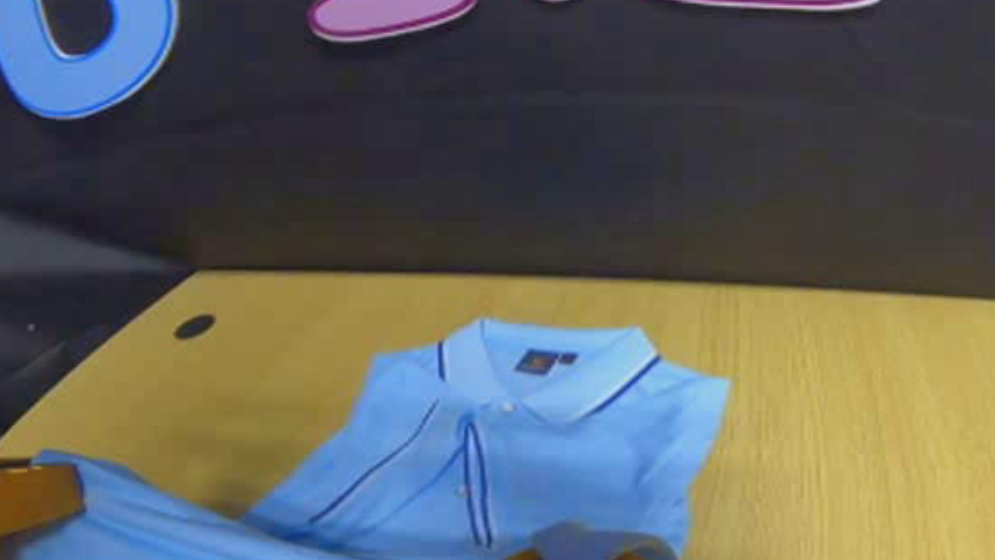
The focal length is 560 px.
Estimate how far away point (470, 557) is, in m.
0.309
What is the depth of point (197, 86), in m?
0.360
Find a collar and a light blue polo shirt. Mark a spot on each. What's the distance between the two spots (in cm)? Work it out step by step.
Collar: pixel (593, 379), depth ≈ 43.4 cm
Light blue polo shirt: pixel (521, 430), depth ≈ 40.1 cm
Gap across the image ≈ 6.8 cm
Depth gap = 43.4 - 40.1 = 3.3 cm
Distance = √(gap across the image² + depth gap²) = √(6.8² + 3.3²) = 7.6 cm
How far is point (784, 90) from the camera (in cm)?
31.6
